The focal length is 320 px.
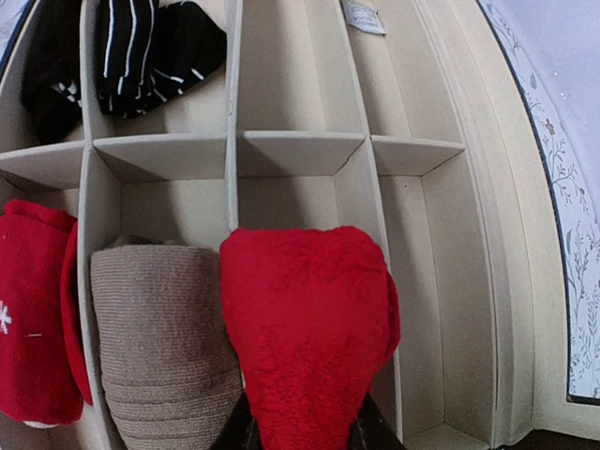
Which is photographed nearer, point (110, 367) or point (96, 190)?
point (110, 367)

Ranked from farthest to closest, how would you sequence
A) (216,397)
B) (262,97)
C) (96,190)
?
(262,97) > (96,190) > (216,397)

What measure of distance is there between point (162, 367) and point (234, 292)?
37 millimetres

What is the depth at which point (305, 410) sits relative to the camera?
0.061m

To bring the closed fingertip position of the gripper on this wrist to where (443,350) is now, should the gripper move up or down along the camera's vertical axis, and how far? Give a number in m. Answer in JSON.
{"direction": "down", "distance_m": 0.023}

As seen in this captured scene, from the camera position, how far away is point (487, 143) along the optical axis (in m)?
0.149

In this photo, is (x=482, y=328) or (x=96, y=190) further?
(x=482, y=328)

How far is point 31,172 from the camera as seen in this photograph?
110 millimetres

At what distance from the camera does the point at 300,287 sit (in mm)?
74

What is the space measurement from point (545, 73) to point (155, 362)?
452mm

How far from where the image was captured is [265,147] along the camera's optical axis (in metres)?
0.130

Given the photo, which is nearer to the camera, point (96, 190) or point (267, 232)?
point (267, 232)

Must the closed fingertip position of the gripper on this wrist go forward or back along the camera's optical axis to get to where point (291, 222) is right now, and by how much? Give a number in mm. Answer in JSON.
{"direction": "forward", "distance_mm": 69}

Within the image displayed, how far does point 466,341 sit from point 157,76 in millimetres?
219

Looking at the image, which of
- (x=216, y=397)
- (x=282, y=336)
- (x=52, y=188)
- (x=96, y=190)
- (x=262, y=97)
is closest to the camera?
(x=282, y=336)

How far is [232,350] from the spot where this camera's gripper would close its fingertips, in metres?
0.027

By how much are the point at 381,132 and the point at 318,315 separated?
0.485ft

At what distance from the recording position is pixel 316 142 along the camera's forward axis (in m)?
0.131

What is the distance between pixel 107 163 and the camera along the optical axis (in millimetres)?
120

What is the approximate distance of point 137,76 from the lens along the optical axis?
0.419 ft

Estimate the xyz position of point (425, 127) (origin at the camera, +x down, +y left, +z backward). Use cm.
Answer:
(-5.7, -7.5, -17.8)

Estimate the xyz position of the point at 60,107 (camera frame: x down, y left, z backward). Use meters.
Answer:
(-0.060, 0.124, -0.125)

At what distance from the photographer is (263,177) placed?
163 mm

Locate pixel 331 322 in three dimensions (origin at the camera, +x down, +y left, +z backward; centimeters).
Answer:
(2.3, -0.7, -7.0)

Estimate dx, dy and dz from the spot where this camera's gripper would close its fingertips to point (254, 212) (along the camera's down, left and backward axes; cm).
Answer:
(-5.8, 2.5, -6.5)

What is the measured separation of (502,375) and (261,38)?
236 mm

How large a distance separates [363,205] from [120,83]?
0.126 meters
